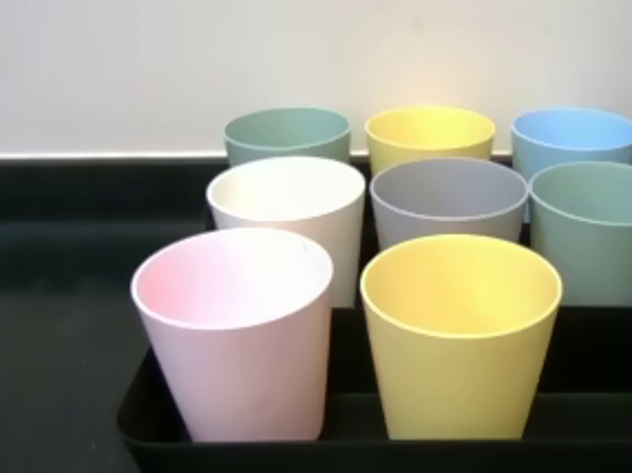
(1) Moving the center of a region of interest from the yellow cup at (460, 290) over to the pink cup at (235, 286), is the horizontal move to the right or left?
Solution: left
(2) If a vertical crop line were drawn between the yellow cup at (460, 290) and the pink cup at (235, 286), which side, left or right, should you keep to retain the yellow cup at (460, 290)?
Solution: right
